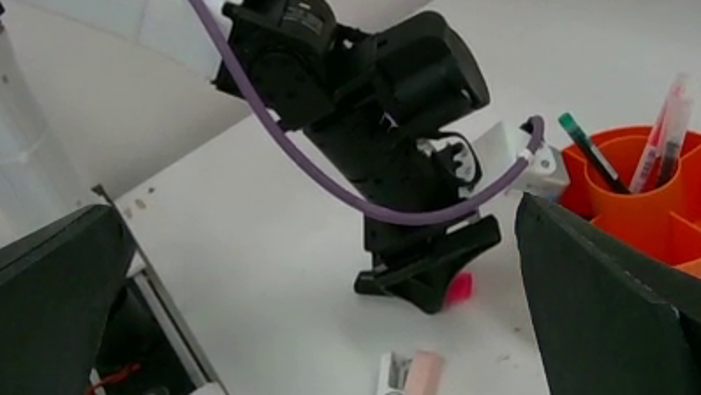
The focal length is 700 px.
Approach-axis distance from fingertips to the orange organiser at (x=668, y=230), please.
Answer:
~15.5 cm.
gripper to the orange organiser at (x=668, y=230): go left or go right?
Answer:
Right.
